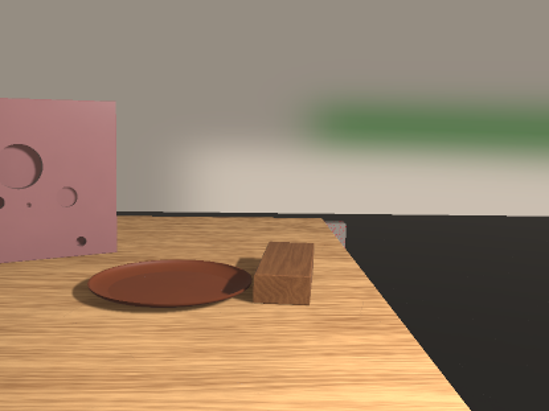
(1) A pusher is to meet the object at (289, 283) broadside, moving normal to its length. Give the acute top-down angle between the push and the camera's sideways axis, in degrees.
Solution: 5°
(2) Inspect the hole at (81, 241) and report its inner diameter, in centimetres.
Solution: 1.0 cm
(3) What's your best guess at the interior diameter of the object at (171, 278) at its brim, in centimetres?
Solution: 13.1 cm
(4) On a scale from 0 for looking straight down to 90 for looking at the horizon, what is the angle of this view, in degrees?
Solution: 81°
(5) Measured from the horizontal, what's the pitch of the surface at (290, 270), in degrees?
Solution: 1°
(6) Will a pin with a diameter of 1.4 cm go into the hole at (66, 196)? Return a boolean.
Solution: true
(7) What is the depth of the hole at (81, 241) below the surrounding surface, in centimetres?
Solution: 1.1 cm
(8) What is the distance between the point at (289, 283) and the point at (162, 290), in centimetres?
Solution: 10.7 cm
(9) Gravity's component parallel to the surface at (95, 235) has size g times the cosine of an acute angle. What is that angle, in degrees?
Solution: 0°
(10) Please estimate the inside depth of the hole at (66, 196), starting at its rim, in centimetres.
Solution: 0.4 cm
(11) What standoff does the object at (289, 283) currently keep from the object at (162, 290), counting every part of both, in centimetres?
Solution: 0.5 cm
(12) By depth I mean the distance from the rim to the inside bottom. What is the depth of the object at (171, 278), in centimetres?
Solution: 0.7 cm
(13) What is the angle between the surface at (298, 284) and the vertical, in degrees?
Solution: 0°
